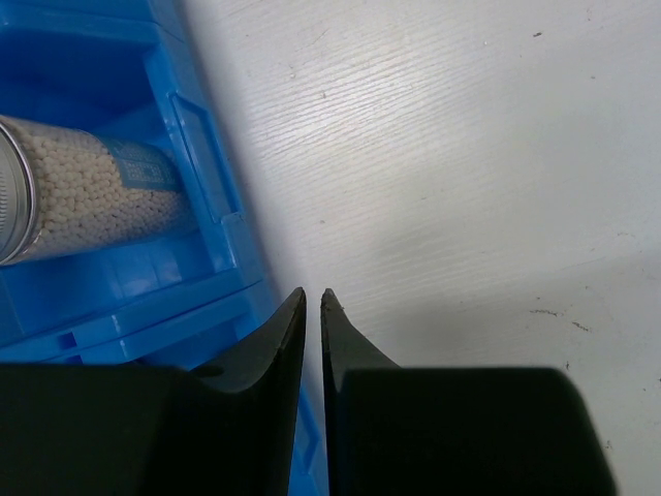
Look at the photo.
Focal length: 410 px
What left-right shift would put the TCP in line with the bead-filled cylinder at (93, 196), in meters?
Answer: left by 0.09 m
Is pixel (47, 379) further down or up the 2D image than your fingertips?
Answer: down
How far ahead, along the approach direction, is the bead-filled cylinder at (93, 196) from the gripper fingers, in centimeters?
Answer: 4 cm
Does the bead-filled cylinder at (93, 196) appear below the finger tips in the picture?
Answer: no
